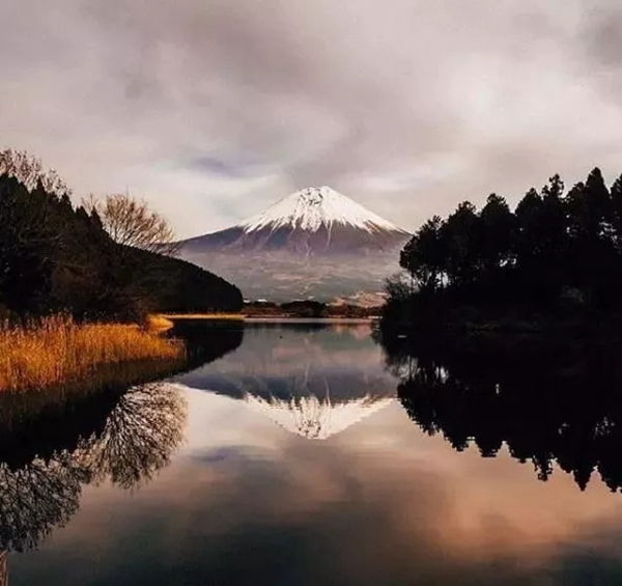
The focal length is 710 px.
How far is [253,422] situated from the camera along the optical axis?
53.4 ft

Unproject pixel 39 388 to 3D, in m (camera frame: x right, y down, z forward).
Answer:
(-6.51, 2.29, 17.06)

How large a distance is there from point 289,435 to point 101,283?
2726 cm

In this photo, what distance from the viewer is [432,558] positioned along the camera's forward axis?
699 centimetres

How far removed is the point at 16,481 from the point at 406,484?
553cm

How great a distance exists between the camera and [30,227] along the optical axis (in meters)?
27.1

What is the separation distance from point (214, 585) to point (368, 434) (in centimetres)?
885

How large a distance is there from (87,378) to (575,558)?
1595 cm

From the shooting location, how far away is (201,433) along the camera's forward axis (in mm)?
14578

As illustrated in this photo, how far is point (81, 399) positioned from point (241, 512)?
9518mm

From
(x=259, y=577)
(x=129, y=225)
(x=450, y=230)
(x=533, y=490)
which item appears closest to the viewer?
(x=259, y=577)

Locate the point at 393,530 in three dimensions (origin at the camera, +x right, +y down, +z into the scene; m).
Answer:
(0.93, 2.67, 7.99)

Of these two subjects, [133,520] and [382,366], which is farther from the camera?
[382,366]

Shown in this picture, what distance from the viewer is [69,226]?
36.0 meters

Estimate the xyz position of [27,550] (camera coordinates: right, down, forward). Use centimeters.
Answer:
(-288, 262, 723)

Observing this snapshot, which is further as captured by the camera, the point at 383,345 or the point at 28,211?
the point at 383,345

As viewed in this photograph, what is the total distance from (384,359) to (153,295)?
1668cm

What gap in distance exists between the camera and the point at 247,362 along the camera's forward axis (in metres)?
32.9

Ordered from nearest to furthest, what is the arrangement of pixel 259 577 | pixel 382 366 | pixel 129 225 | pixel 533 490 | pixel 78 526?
pixel 259 577
pixel 78 526
pixel 533 490
pixel 382 366
pixel 129 225

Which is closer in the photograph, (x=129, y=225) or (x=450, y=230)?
(x=129, y=225)

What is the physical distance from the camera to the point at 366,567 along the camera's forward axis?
22.1 ft

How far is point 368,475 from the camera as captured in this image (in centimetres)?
1087

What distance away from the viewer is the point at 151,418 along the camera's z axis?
1576 centimetres
